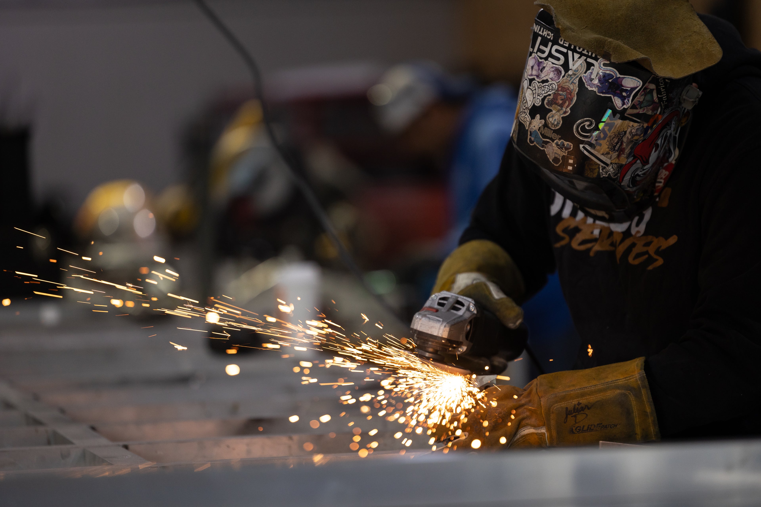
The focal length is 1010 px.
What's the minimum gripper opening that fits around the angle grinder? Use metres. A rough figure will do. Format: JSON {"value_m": 0.1}
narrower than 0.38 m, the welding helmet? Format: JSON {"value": true}
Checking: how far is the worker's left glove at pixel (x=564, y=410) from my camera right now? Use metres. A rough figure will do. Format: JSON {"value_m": 1.3}
